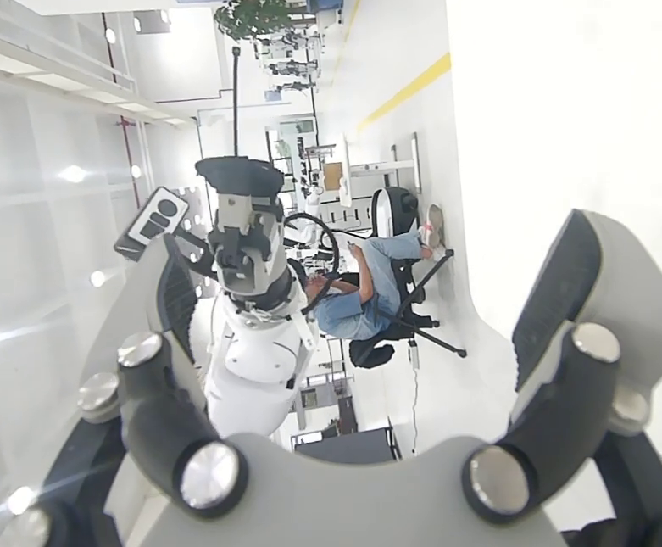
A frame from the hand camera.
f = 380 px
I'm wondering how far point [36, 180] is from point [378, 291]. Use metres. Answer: 4.832 m
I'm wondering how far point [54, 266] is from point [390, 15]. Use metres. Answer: 5.055 m
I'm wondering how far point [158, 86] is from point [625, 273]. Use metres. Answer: 7.817 m
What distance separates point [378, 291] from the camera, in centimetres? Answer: 254.2 cm
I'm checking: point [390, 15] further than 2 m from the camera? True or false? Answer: true
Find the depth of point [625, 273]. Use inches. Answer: 2.9 in
